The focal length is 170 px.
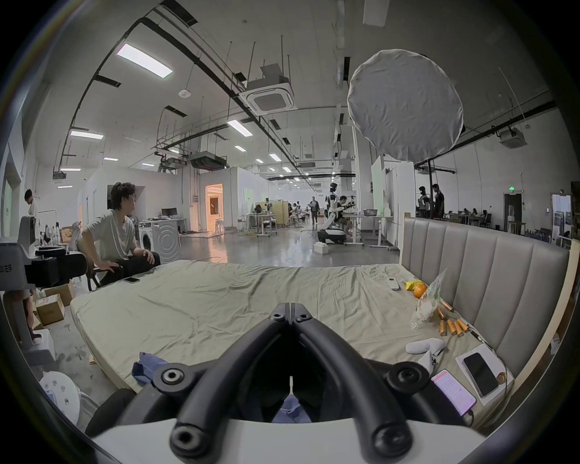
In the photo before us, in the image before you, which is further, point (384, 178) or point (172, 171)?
point (172, 171)

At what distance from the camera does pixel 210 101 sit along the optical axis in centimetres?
472.9

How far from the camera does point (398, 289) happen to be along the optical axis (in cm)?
74.6

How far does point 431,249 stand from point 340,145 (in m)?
7.761

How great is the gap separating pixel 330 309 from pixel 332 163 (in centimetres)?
818.3

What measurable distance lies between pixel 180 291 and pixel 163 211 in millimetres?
7461

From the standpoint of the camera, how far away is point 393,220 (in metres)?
3.491

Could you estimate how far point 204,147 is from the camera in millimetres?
6782

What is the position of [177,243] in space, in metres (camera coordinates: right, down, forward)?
(-2.063, 0.205, 2.691)

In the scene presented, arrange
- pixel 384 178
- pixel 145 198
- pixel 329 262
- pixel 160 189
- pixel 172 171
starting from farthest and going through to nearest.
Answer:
pixel 172 171, pixel 160 189, pixel 145 198, pixel 384 178, pixel 329 262

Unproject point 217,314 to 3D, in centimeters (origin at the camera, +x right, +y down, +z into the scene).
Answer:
(-30.6, 34.5, 62.7)

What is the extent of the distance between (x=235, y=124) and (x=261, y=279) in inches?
185.73

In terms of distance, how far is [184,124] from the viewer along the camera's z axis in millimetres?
5809

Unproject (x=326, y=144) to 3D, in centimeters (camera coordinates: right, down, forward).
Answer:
(181.0, -442.9, 784.6)

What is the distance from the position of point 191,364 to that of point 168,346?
0.126 meters

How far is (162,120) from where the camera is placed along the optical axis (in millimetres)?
5017

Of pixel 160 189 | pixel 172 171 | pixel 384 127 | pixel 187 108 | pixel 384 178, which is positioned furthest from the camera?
pixel 172 171

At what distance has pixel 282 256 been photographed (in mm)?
3492

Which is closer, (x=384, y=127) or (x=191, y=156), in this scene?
(x=384, y=127)

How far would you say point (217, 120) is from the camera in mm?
5954

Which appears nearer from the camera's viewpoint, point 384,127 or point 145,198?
point 384,127

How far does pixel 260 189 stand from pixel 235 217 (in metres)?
1.863

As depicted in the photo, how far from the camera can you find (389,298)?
26.66 inches
